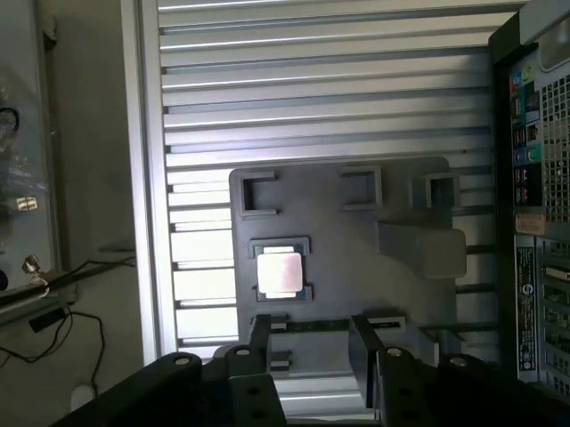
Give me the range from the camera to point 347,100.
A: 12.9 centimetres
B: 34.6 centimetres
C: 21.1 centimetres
B
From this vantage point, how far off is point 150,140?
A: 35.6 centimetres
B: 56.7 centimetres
A
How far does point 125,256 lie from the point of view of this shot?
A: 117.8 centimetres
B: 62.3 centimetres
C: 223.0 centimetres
A
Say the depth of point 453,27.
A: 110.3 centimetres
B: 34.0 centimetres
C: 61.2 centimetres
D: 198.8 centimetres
B
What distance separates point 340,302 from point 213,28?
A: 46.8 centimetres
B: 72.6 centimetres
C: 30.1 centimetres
C
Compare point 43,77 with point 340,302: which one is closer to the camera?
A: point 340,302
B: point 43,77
A
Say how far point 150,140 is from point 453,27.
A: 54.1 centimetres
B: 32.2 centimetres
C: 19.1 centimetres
B
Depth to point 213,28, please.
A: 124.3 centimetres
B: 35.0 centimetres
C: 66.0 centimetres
B
